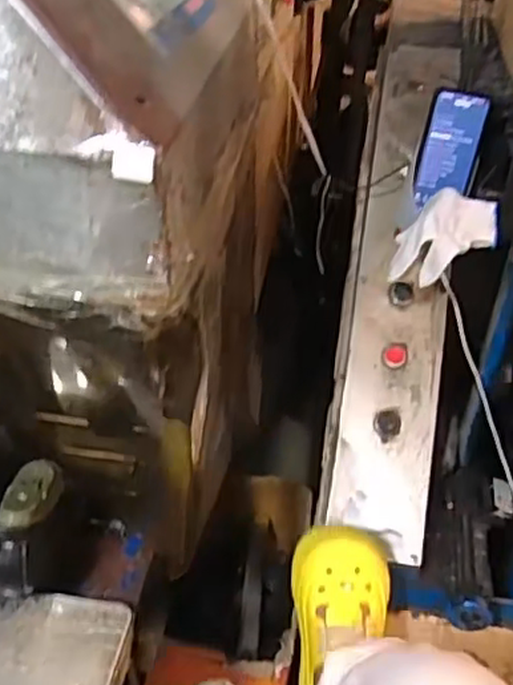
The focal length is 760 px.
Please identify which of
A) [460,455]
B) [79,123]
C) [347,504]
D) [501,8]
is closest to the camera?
[79,123]

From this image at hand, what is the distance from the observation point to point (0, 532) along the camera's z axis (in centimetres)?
72.4

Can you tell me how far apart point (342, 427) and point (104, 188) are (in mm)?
516

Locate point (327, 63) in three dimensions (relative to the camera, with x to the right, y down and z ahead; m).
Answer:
(0.208, -0.809, 2.223)

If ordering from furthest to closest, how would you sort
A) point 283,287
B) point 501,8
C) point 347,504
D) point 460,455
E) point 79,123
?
point 283,287 → point 501,8 → point 460,455 → point 347,504 → point 79,123

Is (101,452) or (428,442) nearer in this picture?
(428,442)

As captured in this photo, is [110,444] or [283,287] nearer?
[110,444]

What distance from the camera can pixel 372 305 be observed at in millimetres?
1027

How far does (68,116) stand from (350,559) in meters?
0.545

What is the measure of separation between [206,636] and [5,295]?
1.033 metres

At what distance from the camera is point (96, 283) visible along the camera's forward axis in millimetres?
676

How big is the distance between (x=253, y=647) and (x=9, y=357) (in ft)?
2.081

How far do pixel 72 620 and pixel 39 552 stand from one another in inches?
2.94

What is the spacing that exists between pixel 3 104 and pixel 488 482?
82.1 centimetres

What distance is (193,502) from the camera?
0.871 metres

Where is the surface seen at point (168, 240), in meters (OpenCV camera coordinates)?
(-0.074, -0.085, 0.641)

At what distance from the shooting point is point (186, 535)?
2.882 ft

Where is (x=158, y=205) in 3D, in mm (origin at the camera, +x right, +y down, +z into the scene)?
(-78, -109, 615)

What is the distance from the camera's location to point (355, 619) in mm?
824

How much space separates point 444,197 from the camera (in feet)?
2.745

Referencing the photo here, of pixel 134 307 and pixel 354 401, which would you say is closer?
pixel 134 307

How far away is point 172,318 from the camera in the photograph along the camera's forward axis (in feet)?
2.254

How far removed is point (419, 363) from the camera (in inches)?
39.84
